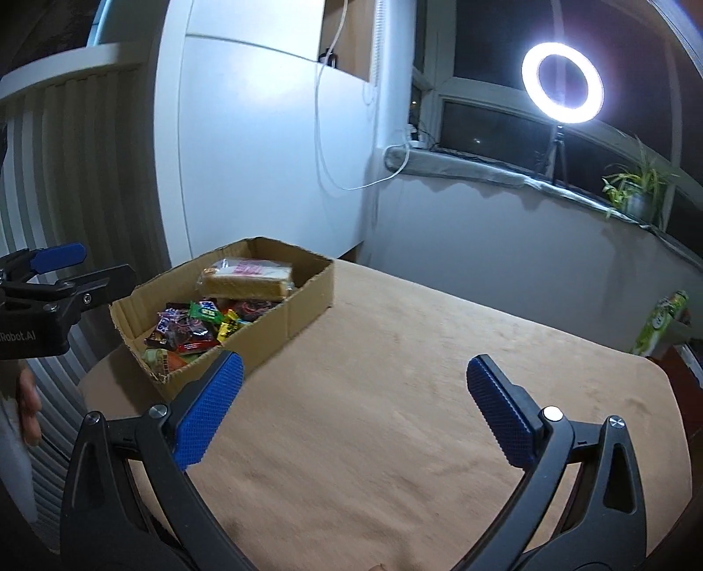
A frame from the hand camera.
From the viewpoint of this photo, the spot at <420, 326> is 344 mm away.
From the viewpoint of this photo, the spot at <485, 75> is 1032 mm away.
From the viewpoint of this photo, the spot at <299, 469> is 172 mm away.
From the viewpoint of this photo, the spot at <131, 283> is 121 mm away.
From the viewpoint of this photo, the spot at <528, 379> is 261 mm away.
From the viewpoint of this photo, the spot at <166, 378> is 160 mm away.
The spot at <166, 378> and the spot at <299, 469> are 125 mm apart.
